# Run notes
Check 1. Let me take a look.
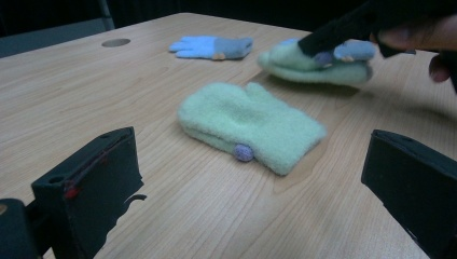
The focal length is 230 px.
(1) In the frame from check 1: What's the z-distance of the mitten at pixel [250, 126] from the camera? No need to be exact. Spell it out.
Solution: Seven inches
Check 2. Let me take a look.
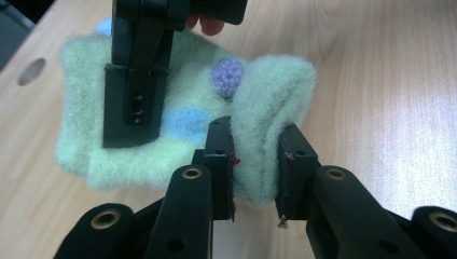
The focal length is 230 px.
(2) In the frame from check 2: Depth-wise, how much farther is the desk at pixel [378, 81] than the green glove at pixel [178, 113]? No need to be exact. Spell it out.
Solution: Two inches
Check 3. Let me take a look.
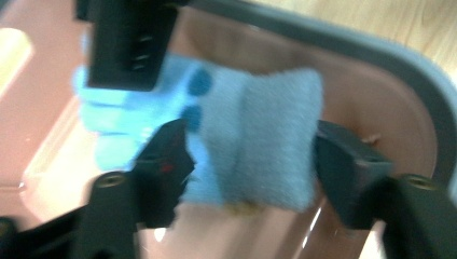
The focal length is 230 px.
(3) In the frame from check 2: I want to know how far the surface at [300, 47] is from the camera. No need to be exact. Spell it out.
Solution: Eight inches
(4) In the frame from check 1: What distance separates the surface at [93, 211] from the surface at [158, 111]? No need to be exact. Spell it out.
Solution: Seven inches
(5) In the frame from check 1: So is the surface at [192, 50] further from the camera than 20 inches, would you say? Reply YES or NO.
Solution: NO
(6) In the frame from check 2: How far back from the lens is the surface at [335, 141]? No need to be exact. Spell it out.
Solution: Six inches
